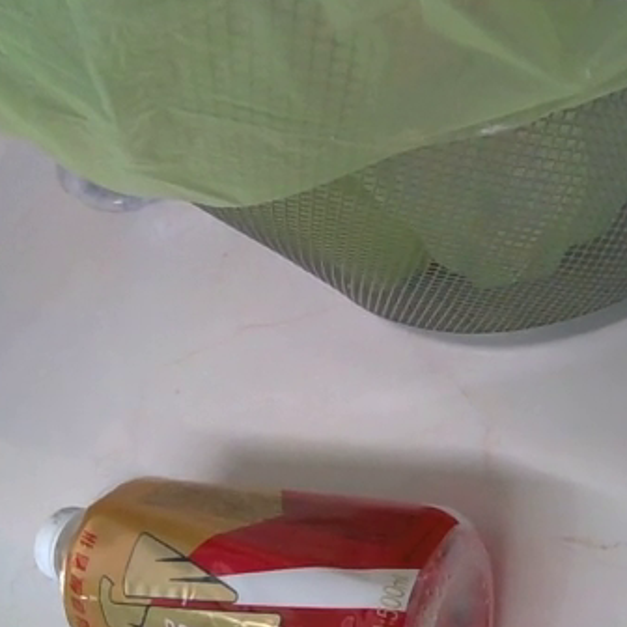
Lining my fingers up with the white cap at pixel (62, 519) takes a sideways move of 0.111 metres left.
Your fingertips get to the bottle at pixel (320, 620) if you move the hand 0.005 metres left, 0.089 metres down and 0.066 metres forward.
